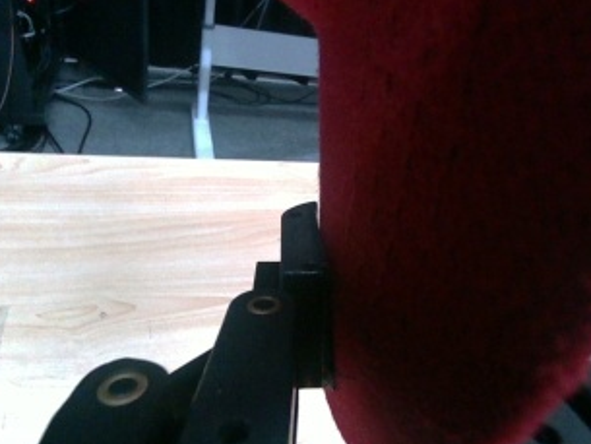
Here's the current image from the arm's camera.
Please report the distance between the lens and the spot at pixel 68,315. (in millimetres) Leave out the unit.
279
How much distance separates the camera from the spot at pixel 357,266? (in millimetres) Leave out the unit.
75
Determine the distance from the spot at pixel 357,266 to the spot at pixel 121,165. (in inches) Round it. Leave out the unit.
15
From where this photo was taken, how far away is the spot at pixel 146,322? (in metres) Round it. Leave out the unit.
0.29
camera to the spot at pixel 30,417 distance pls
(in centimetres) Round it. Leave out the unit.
23
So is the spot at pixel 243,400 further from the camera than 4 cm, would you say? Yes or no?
yes
